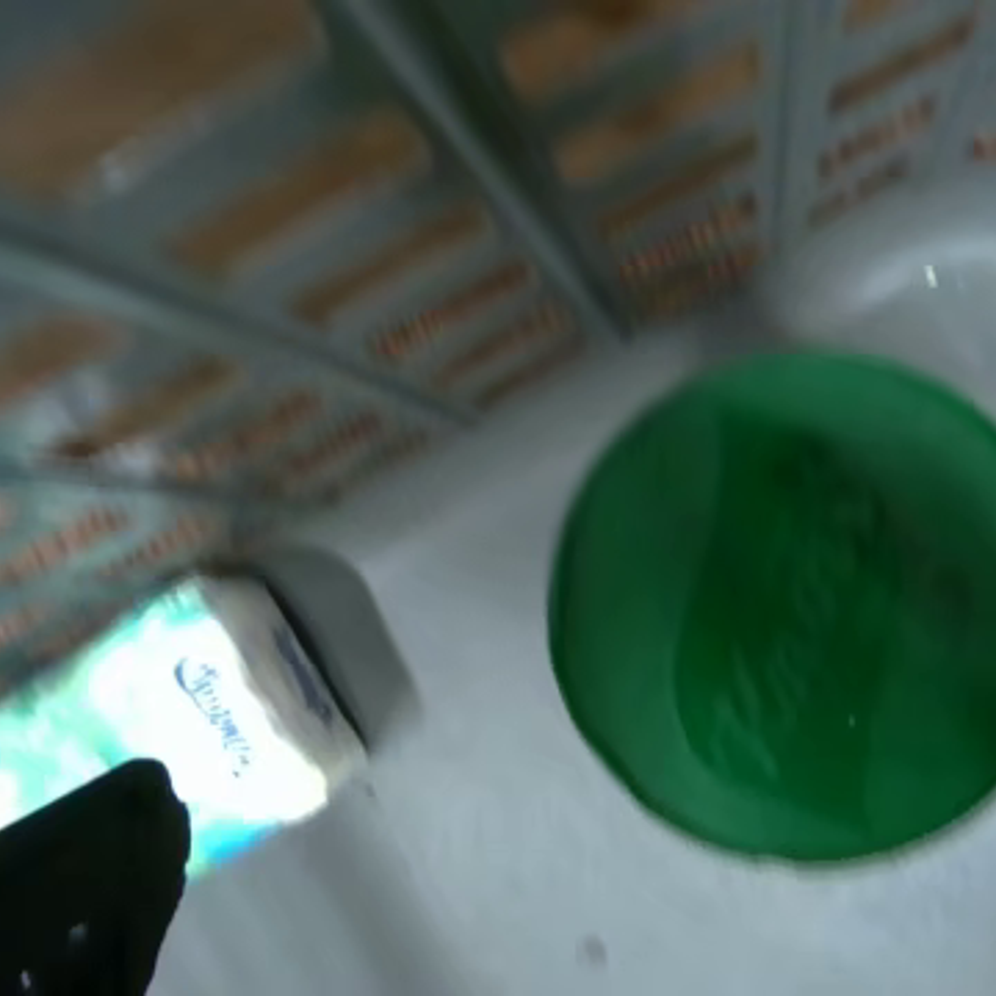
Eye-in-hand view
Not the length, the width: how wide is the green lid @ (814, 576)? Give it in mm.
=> Maybe 65 mm.
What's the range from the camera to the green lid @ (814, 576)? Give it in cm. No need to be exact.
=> Estimated at 11 cm.
